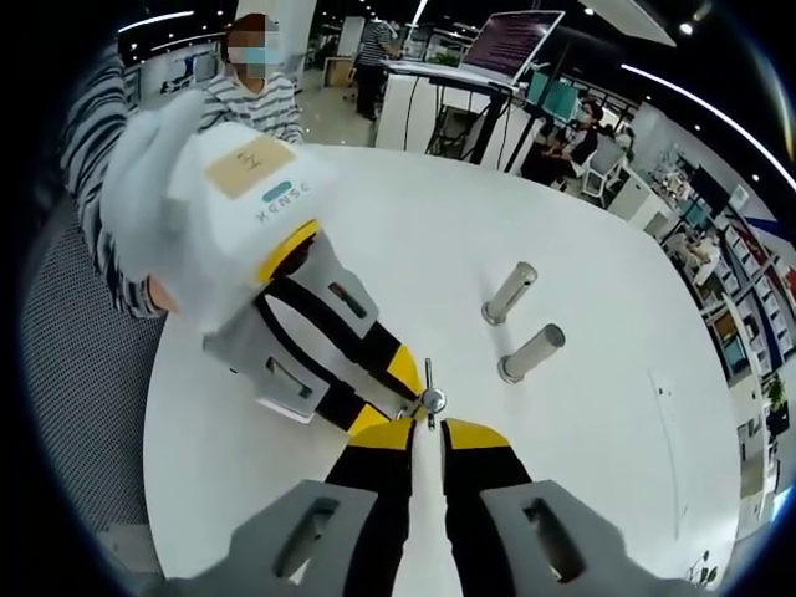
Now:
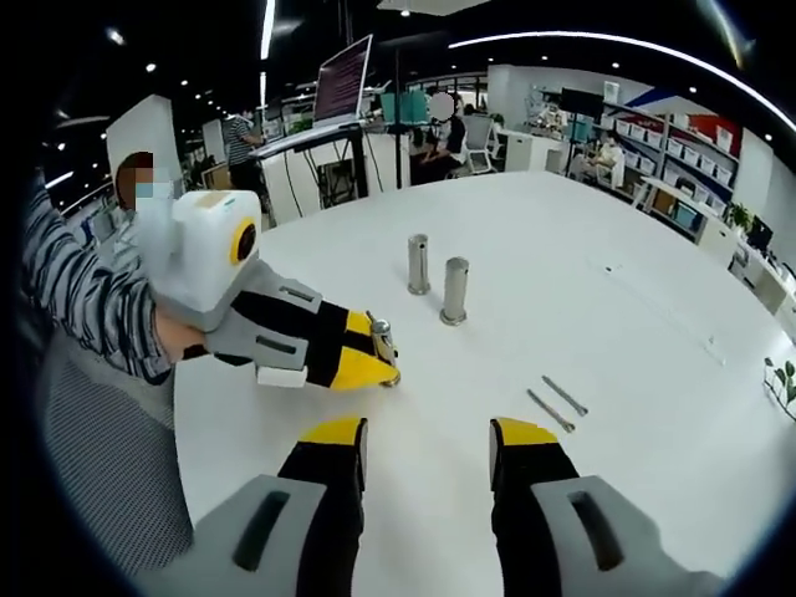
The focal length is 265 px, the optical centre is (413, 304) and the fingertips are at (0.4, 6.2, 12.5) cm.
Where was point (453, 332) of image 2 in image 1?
[504, 389]
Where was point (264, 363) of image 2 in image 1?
[266, 394]
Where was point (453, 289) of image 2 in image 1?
[532, 351]
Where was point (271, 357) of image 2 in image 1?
[277, 391]
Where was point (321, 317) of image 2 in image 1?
[365, 345]
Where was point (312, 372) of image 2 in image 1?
[323, 417]
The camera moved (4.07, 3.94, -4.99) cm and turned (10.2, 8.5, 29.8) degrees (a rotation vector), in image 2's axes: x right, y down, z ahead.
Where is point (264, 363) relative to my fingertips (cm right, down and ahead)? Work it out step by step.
Match in image 1: (266, 394)
Lens distortion: large, but it has little effect on this depth
With the camera's turn undone = (266, 394) rotated by (-10.2, -8.5, -29.8) degrees = (285, 548)
Shift in y = 548 - 363 = 185 px
Pixels from centre = 548 - 304 = 244 px
Depth = (focal length * move down - pixels from centre * move ahead) / shift = (265 * 3.94 - 244 * (-4.99)) / 185 = (1044.1 - (-1217.56)) / 185 = 2261.66 / 185 = 12.2 cm
Right of the camera ~ -7.9 cm
Down from the camera ~ 3.2 cm
From the fingertips = (right, down, depth) - fingertips = (-7.9, 3.2, 12.2) - (0.4, 6.2, 12.5) = (-8.3, -3.0, -0.3) cm
Between the fingers? no
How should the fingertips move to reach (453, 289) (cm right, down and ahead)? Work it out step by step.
Match in image 1: (532, 351)
Lens distortion: too large to triangulate
Depth by eye ~ 23.2 cm
Right of the camera = (x - centre x) * depth / focal length = (453 - 413) * 23.2 / 265 = 3.5 cm
Down from the camera = (y - centre y) * depth / focal length = (289 - 304) * 23.2 / 265 = -1.3 cm
From the fingertips = (right, down, depth) - fingertips = (3.5, -1.3, 23.2) - (0.4, 6.2, 12.5) = (3.1, -7.5, 10.7) cm
Between the fingers? no
